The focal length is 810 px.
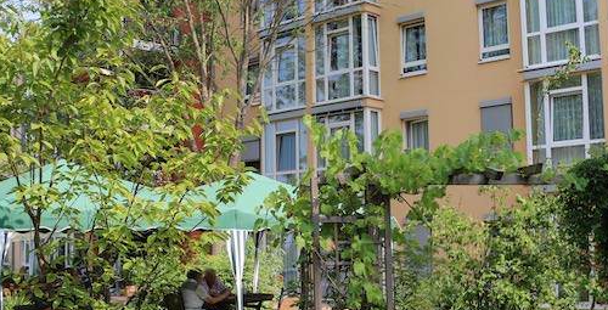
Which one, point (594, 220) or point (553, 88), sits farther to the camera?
point (553, 88)

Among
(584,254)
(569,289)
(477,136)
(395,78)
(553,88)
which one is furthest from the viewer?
(395,78)

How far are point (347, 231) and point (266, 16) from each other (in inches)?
773

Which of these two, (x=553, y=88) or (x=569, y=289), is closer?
(x=569, y=289)

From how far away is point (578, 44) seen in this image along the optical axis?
19246 millimetres

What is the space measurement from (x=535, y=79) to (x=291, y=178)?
27.8 feet

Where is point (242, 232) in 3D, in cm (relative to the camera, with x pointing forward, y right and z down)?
(1187, -91, 115)

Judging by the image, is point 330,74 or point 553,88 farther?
point 330,74

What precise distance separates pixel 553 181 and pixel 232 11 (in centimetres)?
1555

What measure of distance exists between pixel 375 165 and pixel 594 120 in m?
14.3

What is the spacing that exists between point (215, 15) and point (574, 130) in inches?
357

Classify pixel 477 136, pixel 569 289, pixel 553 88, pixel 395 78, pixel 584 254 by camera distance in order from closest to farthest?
pixel 477 136
pixel 584 254
pixel 569 289
pixel 553 88
pixel 395 78

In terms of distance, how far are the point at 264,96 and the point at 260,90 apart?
232mm

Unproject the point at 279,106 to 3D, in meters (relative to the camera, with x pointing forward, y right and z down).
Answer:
(25.70, -0.80, -1.55)

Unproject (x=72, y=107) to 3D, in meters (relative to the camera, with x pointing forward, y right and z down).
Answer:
(5.98, -1.73, -0.36)

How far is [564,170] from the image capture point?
645cm

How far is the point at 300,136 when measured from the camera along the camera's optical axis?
2494 centimetres

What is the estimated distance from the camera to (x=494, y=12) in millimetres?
21432

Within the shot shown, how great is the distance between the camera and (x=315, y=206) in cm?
629

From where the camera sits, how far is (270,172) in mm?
25821

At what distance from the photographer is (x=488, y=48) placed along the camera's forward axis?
2137cm

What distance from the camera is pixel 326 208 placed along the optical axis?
6.35m

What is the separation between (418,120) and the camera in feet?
75.0
